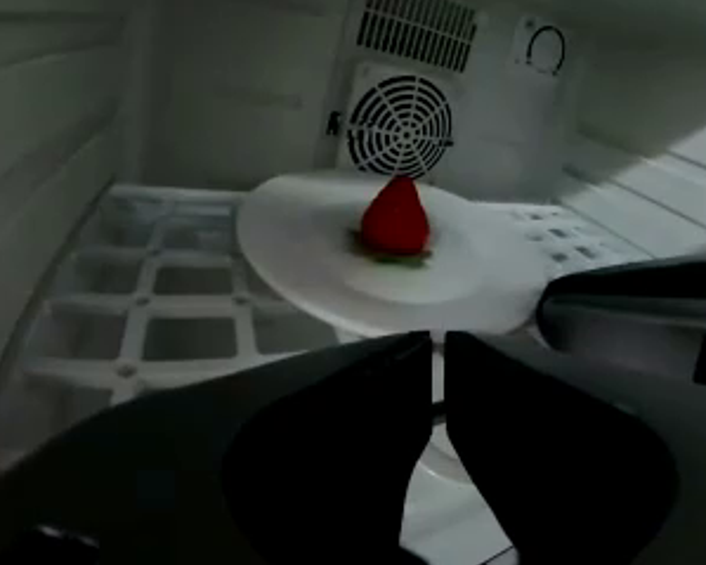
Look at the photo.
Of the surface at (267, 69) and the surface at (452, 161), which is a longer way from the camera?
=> the surface at (452, 161)
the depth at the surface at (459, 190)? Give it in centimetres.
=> approx. 28.2 cm
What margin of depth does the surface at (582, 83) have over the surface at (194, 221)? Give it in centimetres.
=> approx. 5.5 cm
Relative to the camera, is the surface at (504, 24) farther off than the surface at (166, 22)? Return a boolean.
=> true
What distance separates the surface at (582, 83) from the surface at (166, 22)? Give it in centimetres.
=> approx. 32.7 cm
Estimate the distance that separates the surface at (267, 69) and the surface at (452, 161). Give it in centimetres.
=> approx. 15.5 cm
